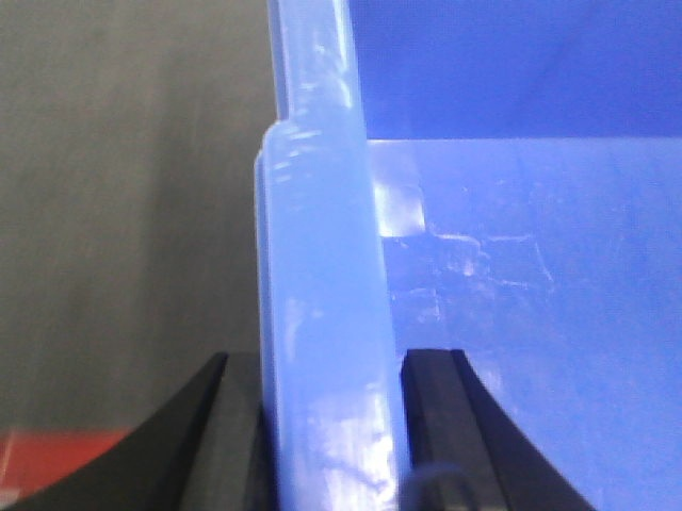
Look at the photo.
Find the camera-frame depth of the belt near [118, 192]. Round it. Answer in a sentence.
I'd say 51 cm.

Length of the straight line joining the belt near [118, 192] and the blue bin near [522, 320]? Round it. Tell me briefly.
Roughly 39 cm.

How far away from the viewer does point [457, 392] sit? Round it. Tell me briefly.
Maybe 9 cm.

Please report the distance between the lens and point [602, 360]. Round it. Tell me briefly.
Depth: 28 cm.

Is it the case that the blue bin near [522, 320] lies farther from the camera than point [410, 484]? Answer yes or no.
yes

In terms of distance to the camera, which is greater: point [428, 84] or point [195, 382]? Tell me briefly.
Point [428, 84], by depth.

